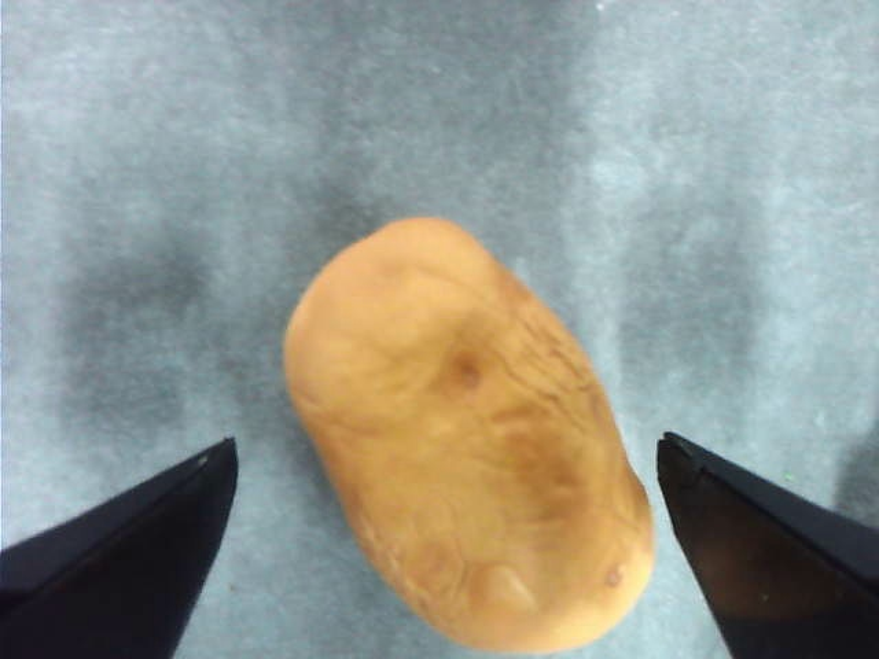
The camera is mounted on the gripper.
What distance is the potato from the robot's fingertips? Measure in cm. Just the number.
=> 2.3
